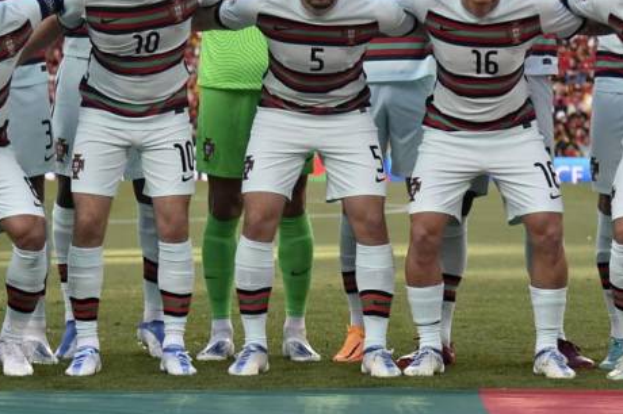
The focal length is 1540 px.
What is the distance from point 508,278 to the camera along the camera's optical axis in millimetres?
11610

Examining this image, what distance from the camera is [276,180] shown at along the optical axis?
22.1 ft

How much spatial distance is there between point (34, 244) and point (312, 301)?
3.35m

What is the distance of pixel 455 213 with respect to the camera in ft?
21.9

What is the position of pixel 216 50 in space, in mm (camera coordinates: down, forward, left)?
(-734, 7231, 448)

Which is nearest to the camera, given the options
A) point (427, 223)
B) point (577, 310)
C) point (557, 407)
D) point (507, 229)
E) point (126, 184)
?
point (557, 407)

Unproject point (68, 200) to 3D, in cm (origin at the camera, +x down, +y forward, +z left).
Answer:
(-3, 764, 120)

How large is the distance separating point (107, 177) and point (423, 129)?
1.42 metres

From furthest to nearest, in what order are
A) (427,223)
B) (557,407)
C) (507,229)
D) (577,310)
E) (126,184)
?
(126,184) → (507,229) → (577,310) → (427,223) → (557,407)

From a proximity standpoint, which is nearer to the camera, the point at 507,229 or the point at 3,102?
the point at 3,102

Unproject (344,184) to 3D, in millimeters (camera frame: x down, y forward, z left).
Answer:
(-98, 6760, -146)

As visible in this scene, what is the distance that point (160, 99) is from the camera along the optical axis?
6.85 meters

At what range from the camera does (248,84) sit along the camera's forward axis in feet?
23.5

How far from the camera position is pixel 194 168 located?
22.8ft

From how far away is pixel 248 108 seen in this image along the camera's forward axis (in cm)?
720

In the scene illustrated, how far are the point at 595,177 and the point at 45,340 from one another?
2.68m

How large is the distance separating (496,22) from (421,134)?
815 millimetres

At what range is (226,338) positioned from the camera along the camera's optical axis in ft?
23.8

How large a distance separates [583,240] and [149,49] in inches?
373

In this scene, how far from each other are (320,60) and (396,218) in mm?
11919

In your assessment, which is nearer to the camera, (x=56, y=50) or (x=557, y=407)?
(x=557, y=407)

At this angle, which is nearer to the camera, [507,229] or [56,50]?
[507,229]

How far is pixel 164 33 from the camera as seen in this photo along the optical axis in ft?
22.1
